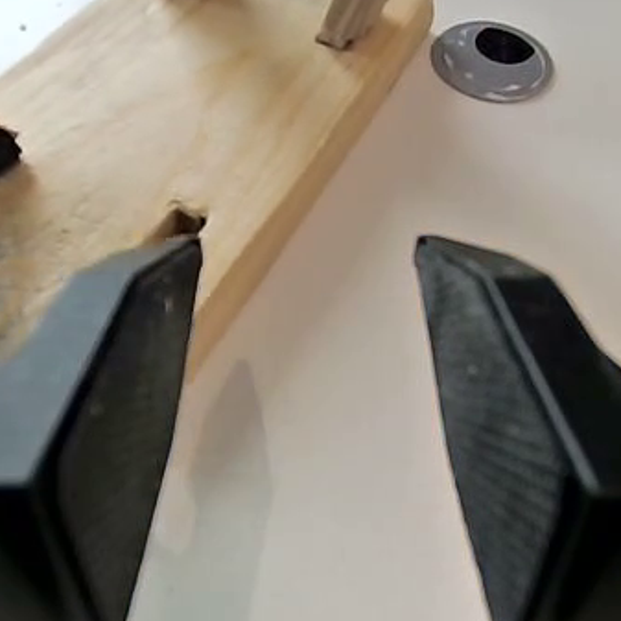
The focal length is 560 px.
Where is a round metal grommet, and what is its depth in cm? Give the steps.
Position in the image: (487, 59)
Edge pixels: (432, 61), (551, 61)
Size in the image = 551 − 432 = 119 px
Physical size ≈ 5.8 cm
Distance = focal length × physical size / size in the image = 560 × 5.8 / 119 = 27.3 cm
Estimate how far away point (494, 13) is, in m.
0.302
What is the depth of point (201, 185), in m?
0.184
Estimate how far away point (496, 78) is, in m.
0.267
